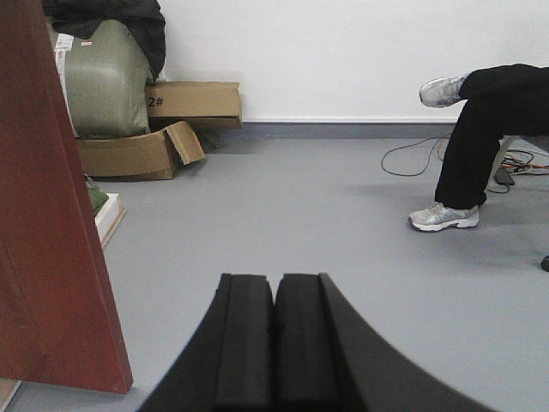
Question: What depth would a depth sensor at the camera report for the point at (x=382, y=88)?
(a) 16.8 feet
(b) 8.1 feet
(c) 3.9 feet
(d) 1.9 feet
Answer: b

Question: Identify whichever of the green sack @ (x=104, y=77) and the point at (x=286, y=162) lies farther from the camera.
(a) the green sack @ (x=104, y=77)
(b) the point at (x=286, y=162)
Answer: b

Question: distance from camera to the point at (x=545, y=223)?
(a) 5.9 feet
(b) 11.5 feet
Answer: a

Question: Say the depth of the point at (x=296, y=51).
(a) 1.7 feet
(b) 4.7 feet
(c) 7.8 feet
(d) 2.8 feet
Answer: c

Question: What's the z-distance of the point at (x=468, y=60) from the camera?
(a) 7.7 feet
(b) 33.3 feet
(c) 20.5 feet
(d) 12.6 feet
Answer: a

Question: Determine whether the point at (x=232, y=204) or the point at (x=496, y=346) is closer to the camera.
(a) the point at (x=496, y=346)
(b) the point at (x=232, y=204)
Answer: a

